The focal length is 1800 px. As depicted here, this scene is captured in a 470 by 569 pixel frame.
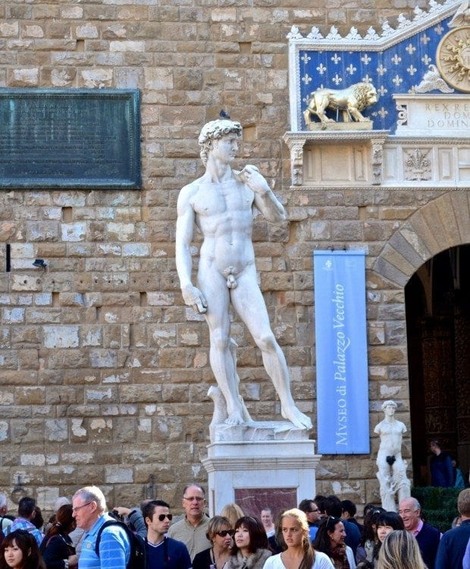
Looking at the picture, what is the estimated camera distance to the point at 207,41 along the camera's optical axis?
20913mm

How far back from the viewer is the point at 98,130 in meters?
20.6

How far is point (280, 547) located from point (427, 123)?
36.6 feet

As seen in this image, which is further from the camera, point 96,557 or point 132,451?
point 132,451

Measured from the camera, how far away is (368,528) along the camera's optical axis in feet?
37.7

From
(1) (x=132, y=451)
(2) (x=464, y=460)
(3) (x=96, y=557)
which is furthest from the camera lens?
(2) (x=464, y=460)

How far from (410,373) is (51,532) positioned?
59.7 ft

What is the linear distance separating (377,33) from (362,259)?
109 inches

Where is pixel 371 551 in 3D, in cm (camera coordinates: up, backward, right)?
(-178, -1197, 91)

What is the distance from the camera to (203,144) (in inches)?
600

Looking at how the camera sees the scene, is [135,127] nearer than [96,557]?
No

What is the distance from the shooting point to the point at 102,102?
67.5 feet

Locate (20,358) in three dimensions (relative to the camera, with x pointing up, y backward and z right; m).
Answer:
(-0.82, -19.89, -2.37)

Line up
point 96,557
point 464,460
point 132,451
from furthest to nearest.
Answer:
point 464,460, point 132,451, point 96,557

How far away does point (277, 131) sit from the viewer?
819 inches

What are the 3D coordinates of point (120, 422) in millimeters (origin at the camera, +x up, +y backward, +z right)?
(-1529, -19858, -1261)

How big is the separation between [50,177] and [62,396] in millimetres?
2521

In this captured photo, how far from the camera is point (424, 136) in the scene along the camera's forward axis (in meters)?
20.9

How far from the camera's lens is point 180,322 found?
20166mm

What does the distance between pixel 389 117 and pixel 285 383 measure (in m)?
6.84

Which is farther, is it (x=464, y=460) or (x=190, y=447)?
(x=464, y=460)

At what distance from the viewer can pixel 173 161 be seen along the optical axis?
20.6 m

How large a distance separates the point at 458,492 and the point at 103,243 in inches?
190
